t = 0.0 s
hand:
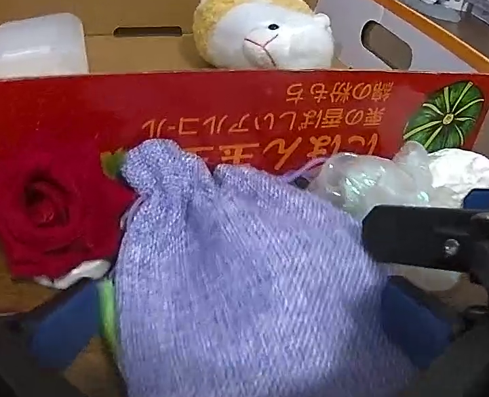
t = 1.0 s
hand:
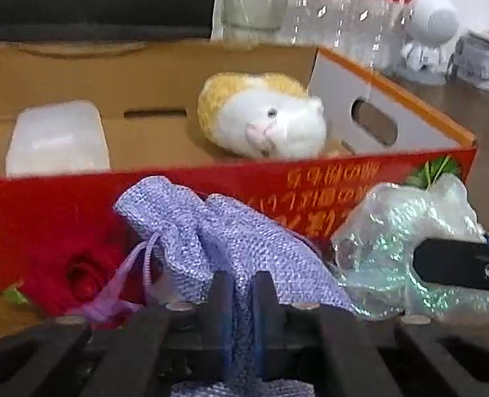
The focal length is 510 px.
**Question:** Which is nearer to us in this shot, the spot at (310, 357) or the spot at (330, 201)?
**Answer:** The spot at (310, 357).

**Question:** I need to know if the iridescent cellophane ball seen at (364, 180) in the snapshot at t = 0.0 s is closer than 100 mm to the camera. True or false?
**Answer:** False.

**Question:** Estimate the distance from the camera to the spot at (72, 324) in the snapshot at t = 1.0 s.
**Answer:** 92 mm.

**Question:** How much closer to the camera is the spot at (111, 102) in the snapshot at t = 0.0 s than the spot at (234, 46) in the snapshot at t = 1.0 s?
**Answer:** 257 mm.

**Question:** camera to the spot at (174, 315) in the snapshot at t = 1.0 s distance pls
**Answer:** 100 mm.

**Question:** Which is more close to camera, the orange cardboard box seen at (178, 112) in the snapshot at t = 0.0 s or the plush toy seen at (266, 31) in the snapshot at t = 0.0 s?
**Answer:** The orange cardboard box.

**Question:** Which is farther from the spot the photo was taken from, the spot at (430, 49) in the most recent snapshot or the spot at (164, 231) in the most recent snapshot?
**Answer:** The spot at (430, 49) in the most recent snapshot.

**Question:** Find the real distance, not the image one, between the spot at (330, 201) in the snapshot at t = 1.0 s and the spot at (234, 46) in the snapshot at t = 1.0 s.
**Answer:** 228 mm.

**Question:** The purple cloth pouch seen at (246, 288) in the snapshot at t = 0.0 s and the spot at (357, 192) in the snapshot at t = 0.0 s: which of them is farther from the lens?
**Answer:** The spot at (357, 192) in the snapshot at t = 0.0 s.

